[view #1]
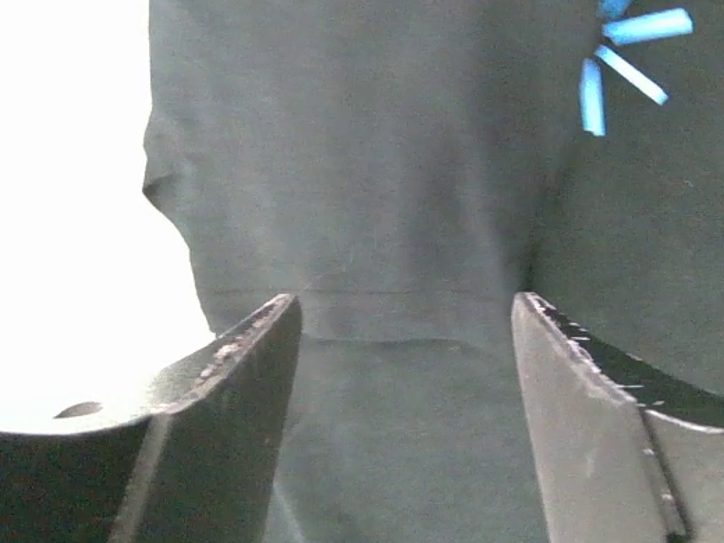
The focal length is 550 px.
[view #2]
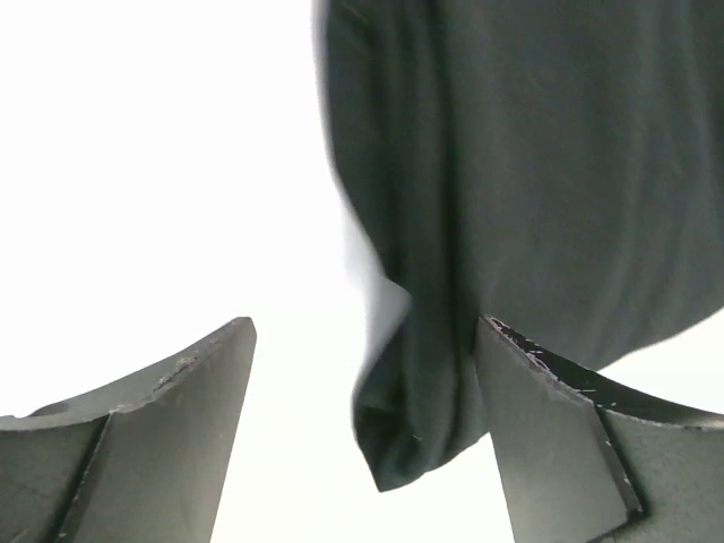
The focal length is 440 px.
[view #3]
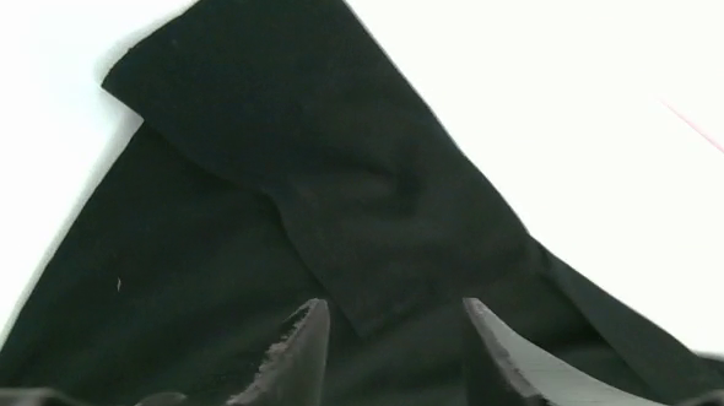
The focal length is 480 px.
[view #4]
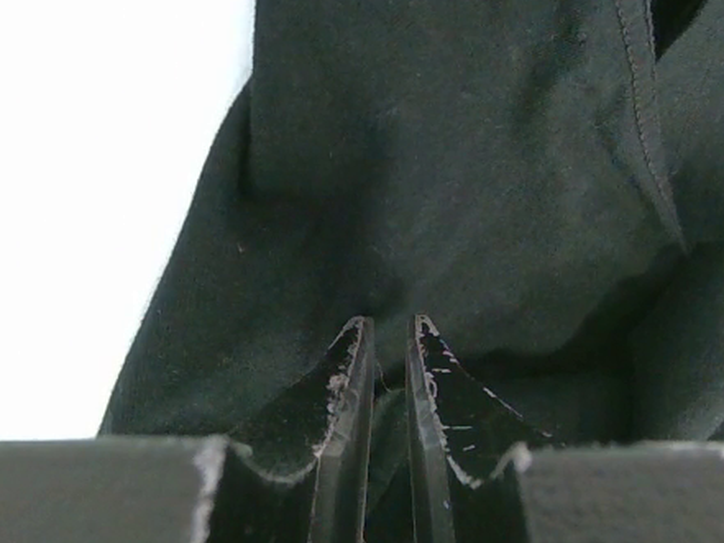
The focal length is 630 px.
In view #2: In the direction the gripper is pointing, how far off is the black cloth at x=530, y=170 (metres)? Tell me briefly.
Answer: 0.060 m forward.
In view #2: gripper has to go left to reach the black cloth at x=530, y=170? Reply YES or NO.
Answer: NO
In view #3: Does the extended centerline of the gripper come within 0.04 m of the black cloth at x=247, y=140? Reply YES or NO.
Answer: NO
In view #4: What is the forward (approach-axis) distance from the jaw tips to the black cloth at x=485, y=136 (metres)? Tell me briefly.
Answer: That'd be 0.032 m.
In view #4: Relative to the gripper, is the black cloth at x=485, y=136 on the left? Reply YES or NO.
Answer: NO
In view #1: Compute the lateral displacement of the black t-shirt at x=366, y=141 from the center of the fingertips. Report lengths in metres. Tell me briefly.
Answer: 0.012 m left to line up with the black t-shirt at x=366, y=141.
